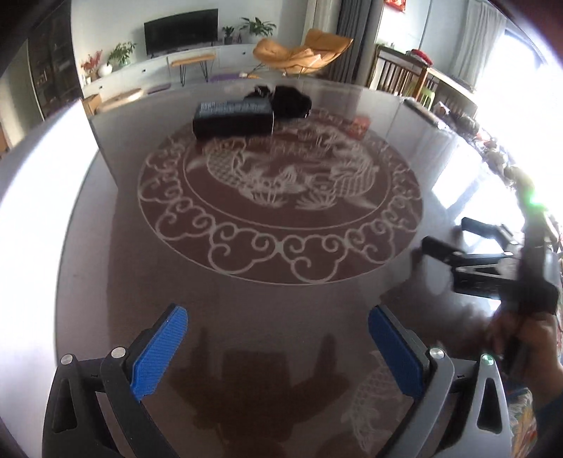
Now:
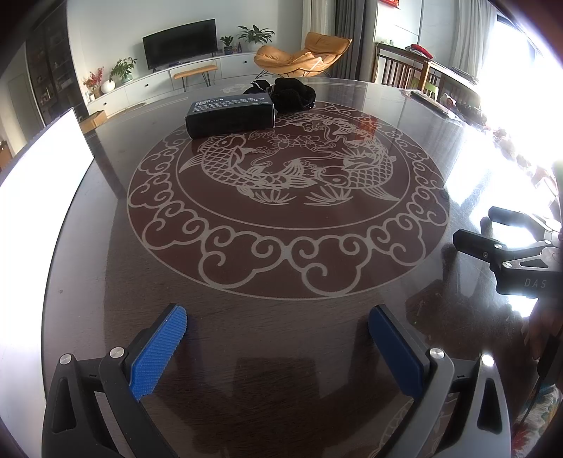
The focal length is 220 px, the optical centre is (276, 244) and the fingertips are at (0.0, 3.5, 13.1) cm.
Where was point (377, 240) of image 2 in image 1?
[353, 240]
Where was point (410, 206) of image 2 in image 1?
[385, 214]
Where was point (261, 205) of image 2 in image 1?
[259, 206]
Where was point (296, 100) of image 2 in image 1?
[293, 108]
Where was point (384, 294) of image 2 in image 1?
[356, 284]
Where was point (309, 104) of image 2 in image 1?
[305, 112]
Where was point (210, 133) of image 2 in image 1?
[214, 135]
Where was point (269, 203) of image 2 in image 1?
[266, 205]
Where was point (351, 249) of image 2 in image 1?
[331, 247]
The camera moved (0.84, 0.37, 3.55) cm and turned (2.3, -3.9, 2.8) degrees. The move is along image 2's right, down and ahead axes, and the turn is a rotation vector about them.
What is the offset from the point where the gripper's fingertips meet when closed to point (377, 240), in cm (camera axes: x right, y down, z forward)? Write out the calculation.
In image 1: (353, 240)
Lens distortion: small
Without the rotation = (353, 240) rotated by (-2.3, 3.9, -2.8) degrees = (370, 245)
Shift in x = 370 - 377 = -7 px, too small to triangulate
Estimated depth ≈ 15.0 cm
Right of the camera ≈ 7.5 cm
Down from the camera ≈ -0.3 cm
From the fingertips = (right, down, depth) - fingertips = (7.5, -0.3, 15.0) - (0.0, 3.5, 13.1) = (7.5, -3.8, 1.9) cm
Would closing now pinch that exact spot? no
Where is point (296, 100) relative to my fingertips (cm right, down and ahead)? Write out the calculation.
In image 1: (293, 108)
Lens distortion: too large to triangulate
Estimated depth ≈ 24.8 cm
Right of the camera ≈ 2.7 cm
Down from the camera ≈ -19.4 cm
From the fingertips = (right, down, depth) - fingertips = (2.7, -19.4, 24.8) - (0.0, 3.5, 13.1) = (2.7, -22.9, 11.7) cm
Would closing now pinch that exact spot? no
